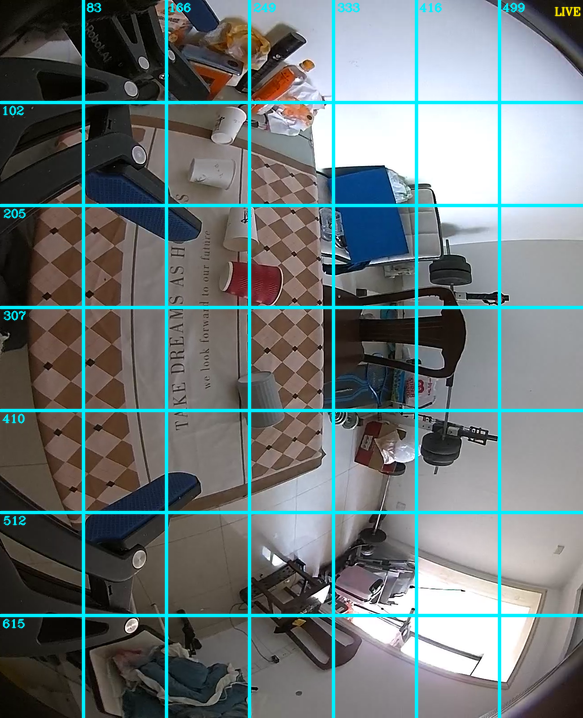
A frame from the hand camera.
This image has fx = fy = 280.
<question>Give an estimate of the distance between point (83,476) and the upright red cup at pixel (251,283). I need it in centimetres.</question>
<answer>roughly 51.4 cm</answer>
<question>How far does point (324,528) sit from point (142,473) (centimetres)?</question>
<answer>Around 210.0 cm.</answer>
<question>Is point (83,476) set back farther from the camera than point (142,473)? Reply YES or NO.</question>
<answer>NO</answer>
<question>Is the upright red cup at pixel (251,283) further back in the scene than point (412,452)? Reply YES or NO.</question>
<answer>NO</answer>
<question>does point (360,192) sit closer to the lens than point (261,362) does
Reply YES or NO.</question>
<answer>NO</answer>
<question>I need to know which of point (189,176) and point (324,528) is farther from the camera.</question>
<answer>Point (324,528) is farther.</answer>
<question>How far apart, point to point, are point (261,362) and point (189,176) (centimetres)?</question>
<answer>approx 45.3 cm</answer>
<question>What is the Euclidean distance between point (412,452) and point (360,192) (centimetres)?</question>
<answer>Straight line: 182.1 cm.</answer>
